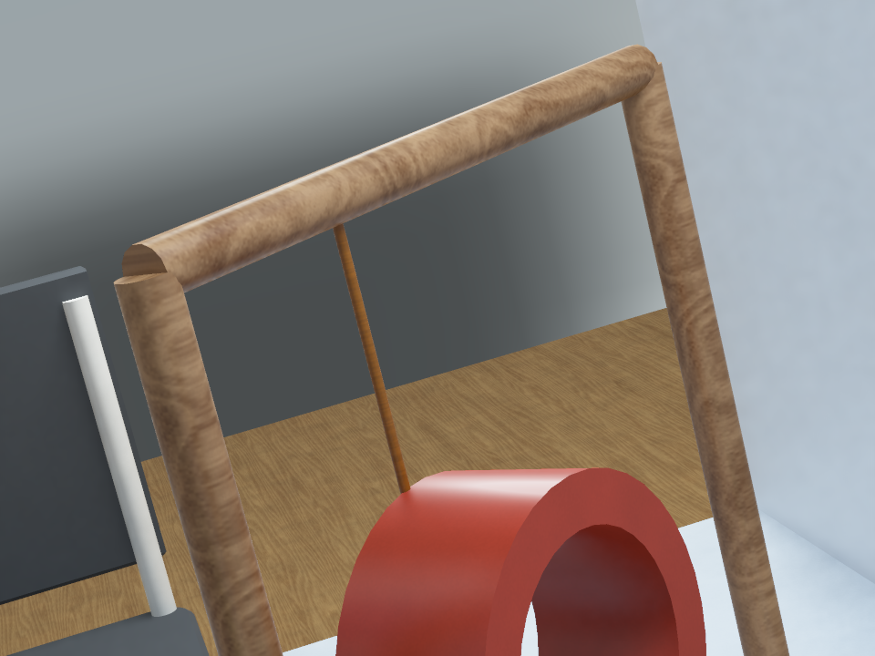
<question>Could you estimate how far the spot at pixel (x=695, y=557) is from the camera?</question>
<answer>1.09 m</answer>
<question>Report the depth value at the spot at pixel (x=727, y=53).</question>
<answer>0.98 m</answer>
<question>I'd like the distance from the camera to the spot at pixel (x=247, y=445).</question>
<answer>4.71 m</answer>
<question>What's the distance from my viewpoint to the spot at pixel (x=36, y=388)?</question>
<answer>2.14 m</answer>
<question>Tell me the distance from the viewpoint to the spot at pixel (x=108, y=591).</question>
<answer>3.88 m</answer>
